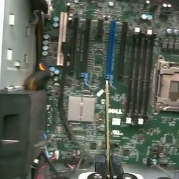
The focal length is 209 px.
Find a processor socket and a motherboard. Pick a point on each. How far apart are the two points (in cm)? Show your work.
Processor socket: at (174, 88), depth ≈ 36.1 cm
Motherboard: at (95, 135), depth ≈ 36.4 cm
Gap across the image ≈ 16.1 cm
Depth gap = 36.4 - 36.1 = 0.3 cm
Distance = √(gap across the image² + depth gap²) = √(16.1² + 0.3²) = 16.1 cm
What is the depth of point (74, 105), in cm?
35.1
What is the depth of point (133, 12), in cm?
35.2
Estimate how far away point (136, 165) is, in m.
0.371
